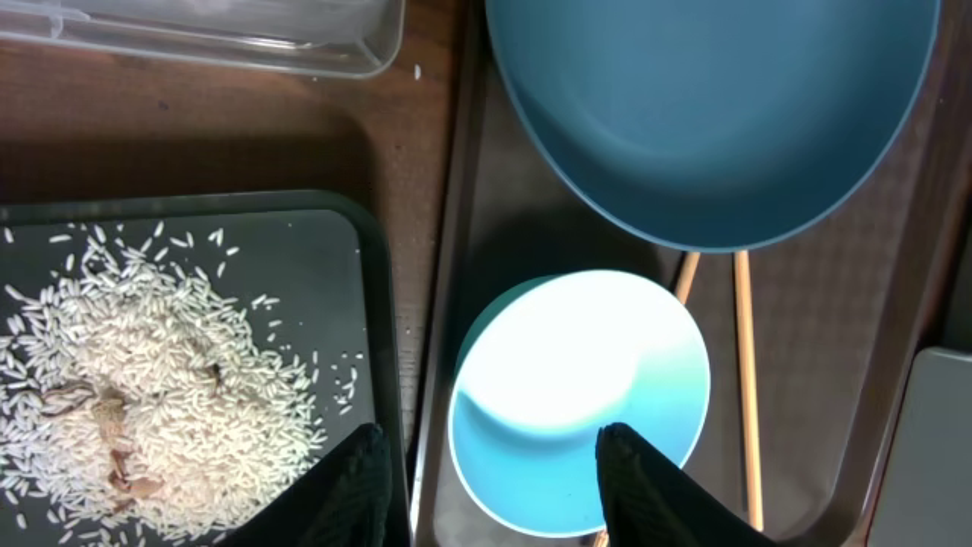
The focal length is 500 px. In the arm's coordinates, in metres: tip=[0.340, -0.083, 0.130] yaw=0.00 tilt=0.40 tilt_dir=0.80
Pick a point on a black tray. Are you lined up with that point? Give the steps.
Black tray: at (312, 257)
Going straight down, the gripper lands at: (400, 298)
Error right in the image ≈ -0.038 m
Error up in the image ≈ 0.020 m
Image right, in the arm's axes = (cos(yaw), sin(yaw)) = (cos(0.00), sin(0.00)) = (1.000, 0.000)
Image up, in the arm's axes = (-sin(yaw), cos(yaw)) = (0.000, 1.000)
Move = error right × image right + error up × image up = -0.038 × (1.000, 0.000) + 0.020 × (0.000, 1.000) = (-0.038, 0.020) m
New position = tip + move = (0.340, -0.083) + (-0.038, 0.020) = (0.302, -0.063) m
Length of the move = √((-0.038)² + 0.020²) = 0.043 m
Lined up (within 0.02 m)? 0.043 ≥ 0.02, so no
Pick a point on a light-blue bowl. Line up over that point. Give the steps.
Light-blue bowl: at (582, 354)
Going straight down, the gripper lands at: (400, 298)
Error right in the image ≈ 0.088 m
Error up in the image ≈ -0.032 m
Image right, in the arm's axes = (cos(yaw), sin(yaw)) = (cos(0.00), sin(0.00)) = (1.000, 0.000)
Image up, in the arm's axes = (-sin(yaw), cos(yaw)) = (0.000, 1.000)
Move = error right × image right + error up × image up = 0.088 × (1.000, 0.000) + (-0.032) × (0.000, 1.000) = (0.088, -0.032) m
New position = tip + move = (0.340, -0.083) + (0.088, -0.032) = (0.428, -0.115) m
Length of the move = √(0.088² + (-0.032)²) = 0.094 m
Lined up before moving (within 0.02 m)? 0.094 ≥ 0.02, so no
